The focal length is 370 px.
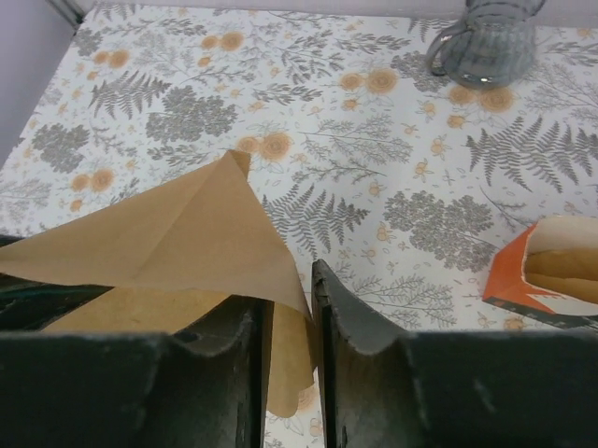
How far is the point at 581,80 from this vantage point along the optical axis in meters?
0.439

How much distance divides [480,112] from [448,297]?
0.780 feet

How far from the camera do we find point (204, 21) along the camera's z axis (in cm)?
62.3

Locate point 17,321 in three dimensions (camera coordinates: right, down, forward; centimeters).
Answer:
(-9.0, 3.1, 11.7)

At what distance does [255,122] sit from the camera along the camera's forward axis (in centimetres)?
53.1

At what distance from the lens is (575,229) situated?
287mm

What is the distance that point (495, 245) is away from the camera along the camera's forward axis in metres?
0.404

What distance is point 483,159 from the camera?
0.437 m

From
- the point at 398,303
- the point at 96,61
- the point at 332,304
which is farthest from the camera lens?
the point at 96,61

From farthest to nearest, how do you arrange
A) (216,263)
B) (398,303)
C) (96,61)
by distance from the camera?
(96,61) > (398,303) > (216,263)

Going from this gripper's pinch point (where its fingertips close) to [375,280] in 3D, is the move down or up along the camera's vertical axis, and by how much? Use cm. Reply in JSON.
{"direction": "down", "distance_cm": 4.6}

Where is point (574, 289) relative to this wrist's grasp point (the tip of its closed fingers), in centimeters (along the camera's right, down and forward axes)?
(22.9, 3.5, 14.8)

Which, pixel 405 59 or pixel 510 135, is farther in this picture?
pixel 405 59

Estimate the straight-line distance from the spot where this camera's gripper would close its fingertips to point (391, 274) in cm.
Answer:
29.5

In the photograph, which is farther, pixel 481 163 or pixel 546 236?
pixel 481 163

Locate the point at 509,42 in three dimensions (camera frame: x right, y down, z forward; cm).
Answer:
(24.8, -21.4, 42.3)

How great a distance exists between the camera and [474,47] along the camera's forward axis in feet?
1.402

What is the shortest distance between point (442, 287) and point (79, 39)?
30.22 inches

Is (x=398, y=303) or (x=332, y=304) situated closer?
(x=332, y=304)

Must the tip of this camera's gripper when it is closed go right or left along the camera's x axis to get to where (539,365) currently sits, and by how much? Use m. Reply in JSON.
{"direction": "right", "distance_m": 0.024}

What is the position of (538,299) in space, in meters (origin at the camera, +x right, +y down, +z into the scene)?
(0.203, 0.062, 0.306)

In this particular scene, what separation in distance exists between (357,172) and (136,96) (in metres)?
0.397

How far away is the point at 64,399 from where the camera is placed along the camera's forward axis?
31mm

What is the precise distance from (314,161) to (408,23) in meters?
0.251

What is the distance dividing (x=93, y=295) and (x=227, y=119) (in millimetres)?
455

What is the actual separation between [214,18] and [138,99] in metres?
0.190

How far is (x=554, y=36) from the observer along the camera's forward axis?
1.526ft
